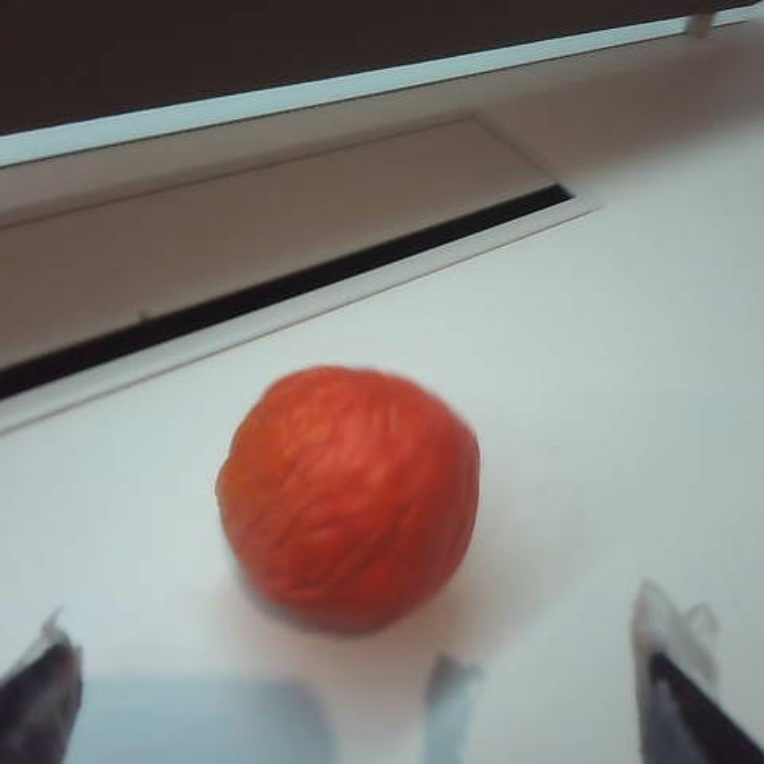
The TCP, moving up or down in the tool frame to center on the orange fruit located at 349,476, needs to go 1 inch down.
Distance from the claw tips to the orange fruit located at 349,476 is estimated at 3 inches.
